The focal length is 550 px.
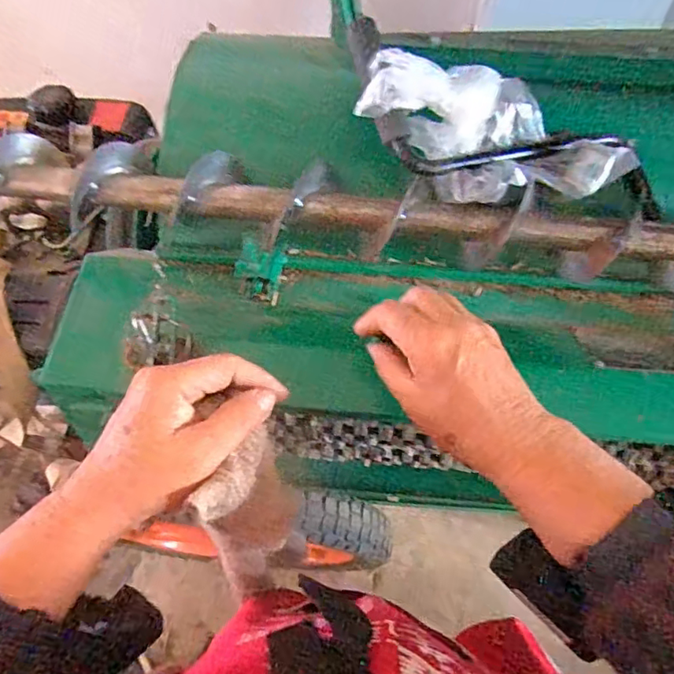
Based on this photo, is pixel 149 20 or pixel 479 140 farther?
pixel 149 20

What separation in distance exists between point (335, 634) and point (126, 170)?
379 mm

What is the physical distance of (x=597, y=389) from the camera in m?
0.47

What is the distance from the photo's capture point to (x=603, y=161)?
40.7 centimetres

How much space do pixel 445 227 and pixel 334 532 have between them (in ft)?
1.84

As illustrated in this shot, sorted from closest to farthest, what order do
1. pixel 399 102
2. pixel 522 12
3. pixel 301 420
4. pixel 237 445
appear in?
1. pixel 237 445
2. pixel 399 102
3. pixel 301 420
4. pixel 522 12

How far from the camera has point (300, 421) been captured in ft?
1.64

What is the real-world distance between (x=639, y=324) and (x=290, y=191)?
0.31m

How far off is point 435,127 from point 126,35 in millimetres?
1233

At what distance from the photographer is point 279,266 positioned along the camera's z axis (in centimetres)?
48.0

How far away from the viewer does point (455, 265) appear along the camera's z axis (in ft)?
1.57

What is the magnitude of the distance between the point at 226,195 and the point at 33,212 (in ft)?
1.47

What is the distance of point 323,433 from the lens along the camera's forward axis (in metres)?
0.51

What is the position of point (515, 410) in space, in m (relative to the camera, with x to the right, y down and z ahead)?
(0.100, 0.041, 0.310)

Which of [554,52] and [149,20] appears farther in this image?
[149,20]

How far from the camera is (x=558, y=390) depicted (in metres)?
0.49

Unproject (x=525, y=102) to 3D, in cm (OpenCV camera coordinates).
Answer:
(14.3, -17.8, 41.9)

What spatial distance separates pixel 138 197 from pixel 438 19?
1198 millimetres

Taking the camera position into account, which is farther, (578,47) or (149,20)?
(149,20)

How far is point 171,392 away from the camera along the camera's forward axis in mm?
307

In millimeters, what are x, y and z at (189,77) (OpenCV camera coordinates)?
(-130, -229, 489)

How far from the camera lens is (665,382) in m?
0.45

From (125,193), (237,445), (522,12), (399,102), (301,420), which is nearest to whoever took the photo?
(237,445)
